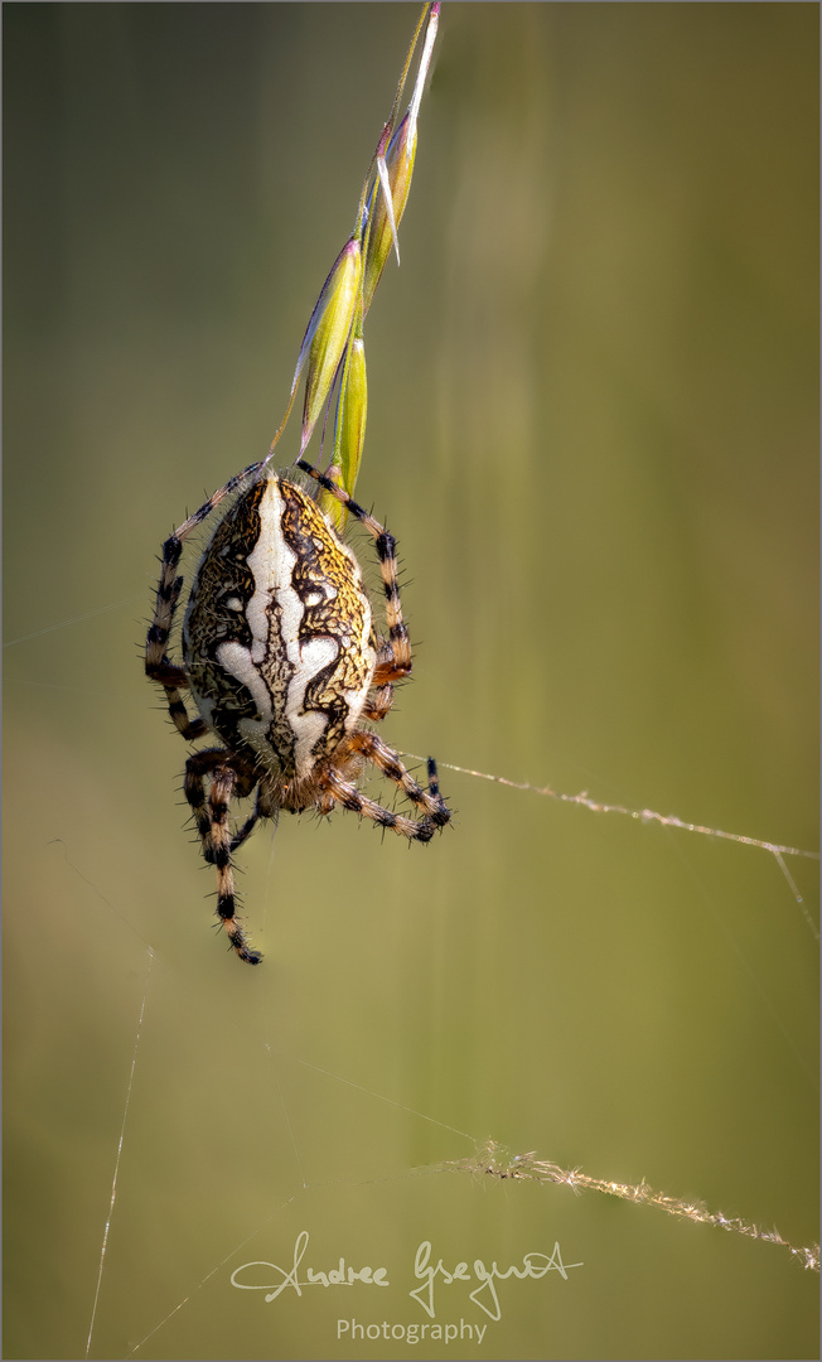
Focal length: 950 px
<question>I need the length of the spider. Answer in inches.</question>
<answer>0.7 inches</answer>
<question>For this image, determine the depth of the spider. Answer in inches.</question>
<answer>1.3 inches</answer>
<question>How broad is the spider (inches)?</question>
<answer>0.4 inches</answer>
